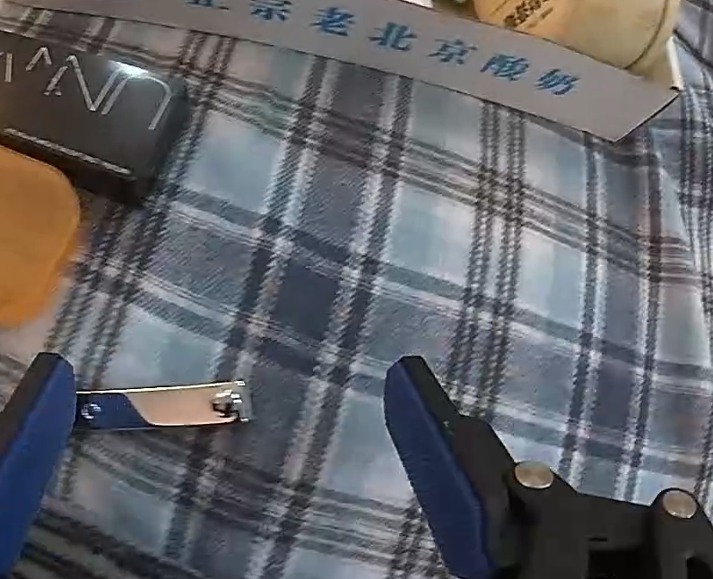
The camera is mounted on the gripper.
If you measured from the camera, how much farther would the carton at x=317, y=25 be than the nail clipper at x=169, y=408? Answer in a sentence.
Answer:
Along the optical axis, the carton at x=317, y=25 lies beyond the nail clipper at x=169, y=408 by 3cm.
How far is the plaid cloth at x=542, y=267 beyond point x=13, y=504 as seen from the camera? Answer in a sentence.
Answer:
The depth offset of the plaid cloth at x=542, y=267 relative to point x=13, y=504 is 10cm.
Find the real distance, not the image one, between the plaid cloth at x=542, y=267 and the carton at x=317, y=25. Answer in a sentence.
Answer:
The direct distance between the plaid cloth at x=542, y=267 and the carton at x=317, y=25 works out to 10cm.
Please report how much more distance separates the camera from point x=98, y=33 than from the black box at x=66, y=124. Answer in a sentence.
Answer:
Measured from the camera, point x=98, y=33 sits behind the black box at x=66, y=124 by 3cm.
